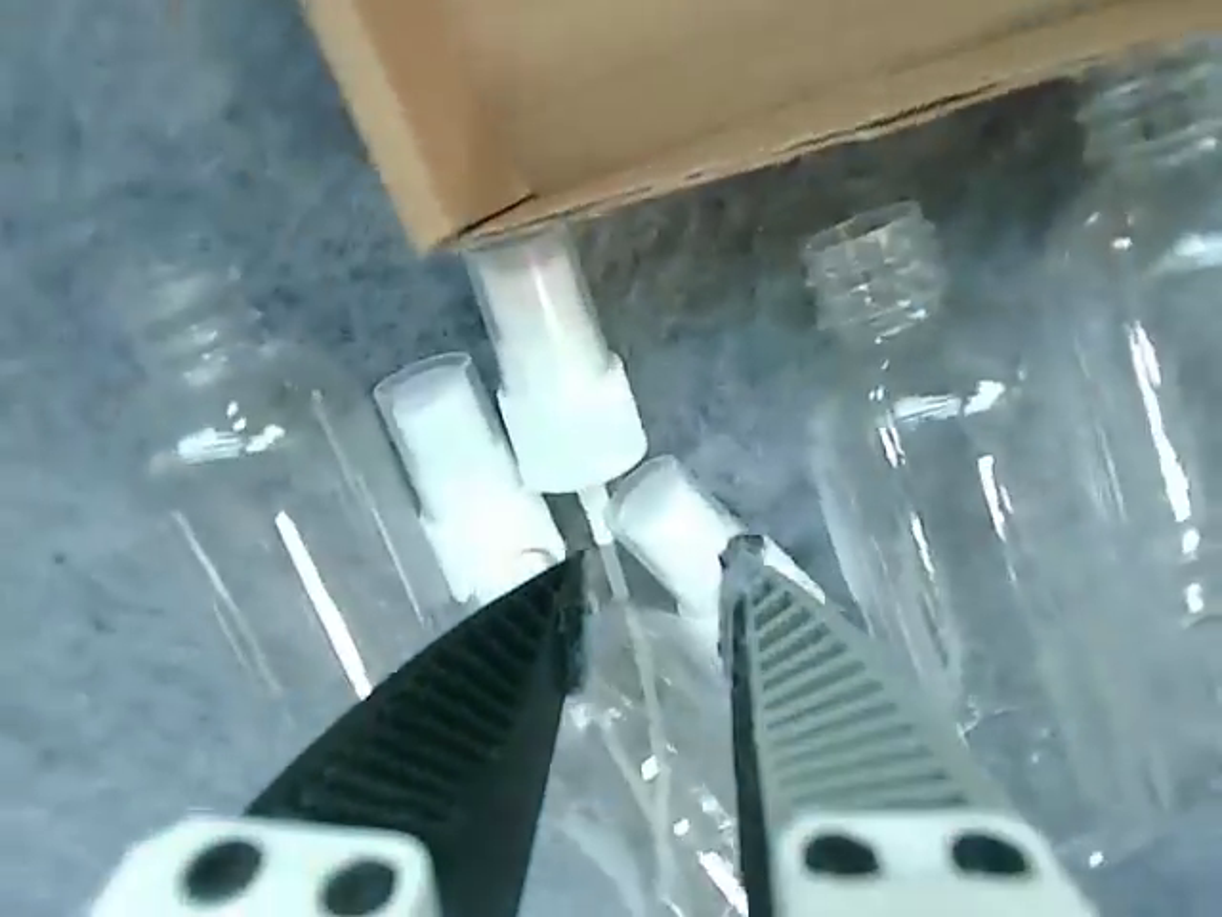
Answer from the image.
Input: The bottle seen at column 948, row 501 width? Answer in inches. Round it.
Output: about 2 in
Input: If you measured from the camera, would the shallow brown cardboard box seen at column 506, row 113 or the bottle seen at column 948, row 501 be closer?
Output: the shallow brown cardboard box
